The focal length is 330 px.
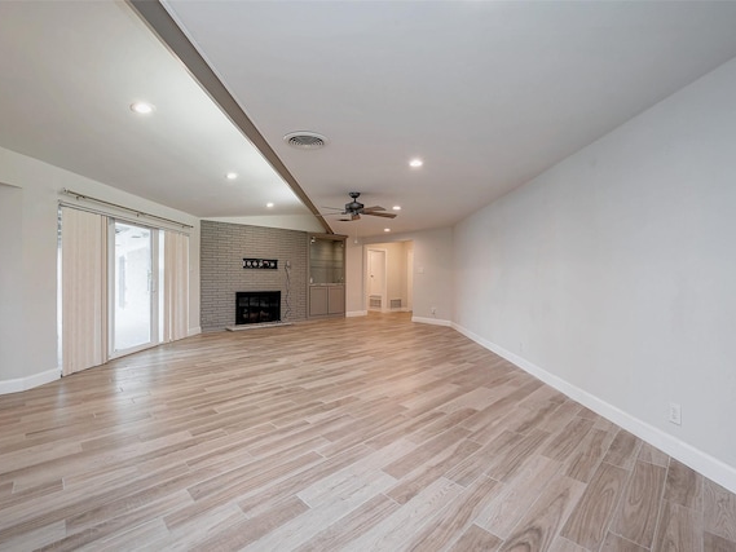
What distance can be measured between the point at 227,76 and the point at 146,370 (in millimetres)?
3745

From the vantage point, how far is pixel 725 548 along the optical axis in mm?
1544

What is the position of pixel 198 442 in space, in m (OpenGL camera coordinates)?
(-1.24, -1.21, -2.33)

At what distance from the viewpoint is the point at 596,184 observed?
3084 mm

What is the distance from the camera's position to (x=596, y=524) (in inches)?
65.5

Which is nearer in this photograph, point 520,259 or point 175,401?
point 175,401

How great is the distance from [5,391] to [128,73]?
136 inches

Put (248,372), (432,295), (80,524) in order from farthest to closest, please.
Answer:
(432,295) > (248,372) > (80,524)

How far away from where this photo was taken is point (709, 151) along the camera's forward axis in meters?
2.15

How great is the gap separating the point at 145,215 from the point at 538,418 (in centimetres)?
581

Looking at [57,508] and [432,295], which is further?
[432,295]

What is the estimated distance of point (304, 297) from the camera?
28.7 ft

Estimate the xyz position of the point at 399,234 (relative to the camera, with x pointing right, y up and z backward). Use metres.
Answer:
(0.83, 1.15, -9.18)

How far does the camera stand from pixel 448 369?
434 centimetres

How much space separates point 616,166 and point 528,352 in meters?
2.37

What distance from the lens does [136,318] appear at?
209 inches

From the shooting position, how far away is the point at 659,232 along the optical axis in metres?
2.46

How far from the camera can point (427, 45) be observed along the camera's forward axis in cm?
174

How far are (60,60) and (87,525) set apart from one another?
2551 millimetres

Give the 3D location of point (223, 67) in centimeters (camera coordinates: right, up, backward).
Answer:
(-85, 122, -189)

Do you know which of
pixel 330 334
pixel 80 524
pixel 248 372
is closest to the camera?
pixel 80 524

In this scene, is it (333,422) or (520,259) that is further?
(520,259)

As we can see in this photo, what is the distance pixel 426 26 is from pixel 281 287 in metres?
7.27
